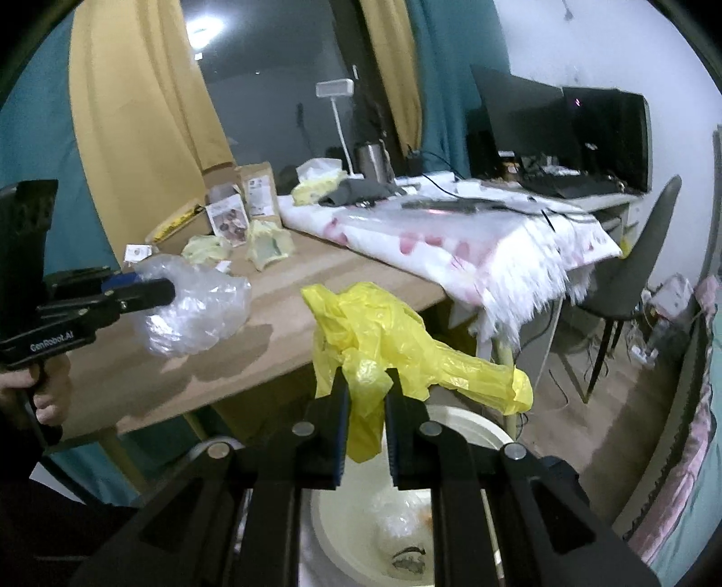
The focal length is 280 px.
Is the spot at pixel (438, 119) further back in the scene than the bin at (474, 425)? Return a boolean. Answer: True
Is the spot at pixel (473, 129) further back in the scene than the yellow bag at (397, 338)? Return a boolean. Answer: True
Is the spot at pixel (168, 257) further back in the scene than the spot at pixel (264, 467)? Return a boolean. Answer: True
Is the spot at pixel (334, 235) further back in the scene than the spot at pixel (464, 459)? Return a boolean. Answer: True
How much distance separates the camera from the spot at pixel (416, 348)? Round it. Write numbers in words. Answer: Thirteen centimetres.
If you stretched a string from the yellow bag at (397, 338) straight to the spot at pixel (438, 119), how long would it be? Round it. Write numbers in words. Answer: Eighty-five centimetres.
